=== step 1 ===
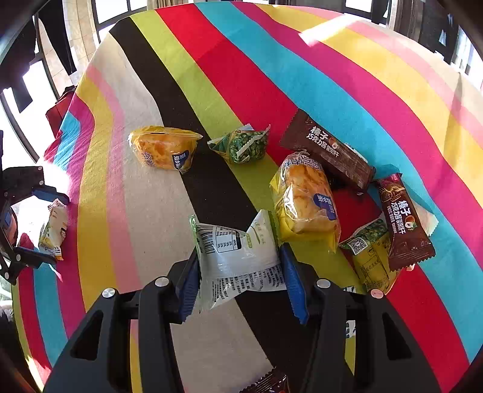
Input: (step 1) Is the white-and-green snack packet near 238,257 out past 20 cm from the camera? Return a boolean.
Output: False
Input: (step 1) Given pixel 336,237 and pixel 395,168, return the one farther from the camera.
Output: Pixel 395,168.
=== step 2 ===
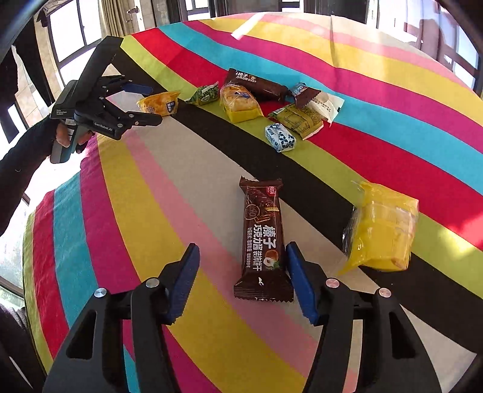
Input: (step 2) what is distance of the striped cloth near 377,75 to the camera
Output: Around 16.9 cm.
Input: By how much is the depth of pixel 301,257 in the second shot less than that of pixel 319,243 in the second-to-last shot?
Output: 3.2 cm.
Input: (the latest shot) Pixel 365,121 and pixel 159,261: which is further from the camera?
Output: Pixel 365,121.
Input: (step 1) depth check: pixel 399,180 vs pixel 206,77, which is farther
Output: Pixel 206,77.
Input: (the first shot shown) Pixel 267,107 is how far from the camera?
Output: Around 20.2 cm.
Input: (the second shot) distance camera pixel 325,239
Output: Around 12.9 cm.
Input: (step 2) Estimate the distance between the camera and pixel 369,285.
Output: Around 10.2 cm.
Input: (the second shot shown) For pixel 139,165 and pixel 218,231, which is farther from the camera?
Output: Pixel 139,165.
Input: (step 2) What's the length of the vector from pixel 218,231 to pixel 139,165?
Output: Around 13.4 cm.
